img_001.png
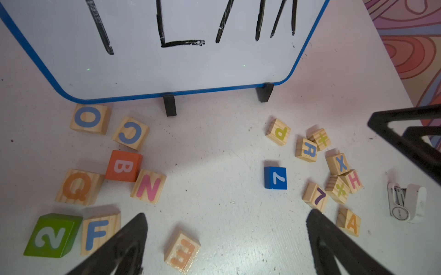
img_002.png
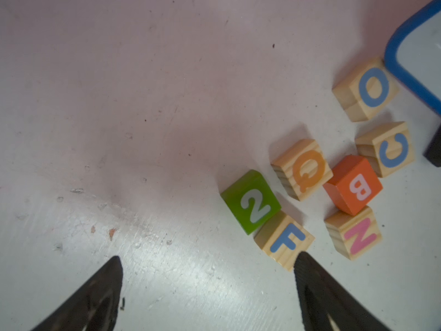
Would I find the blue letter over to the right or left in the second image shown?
right
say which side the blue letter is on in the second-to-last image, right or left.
left
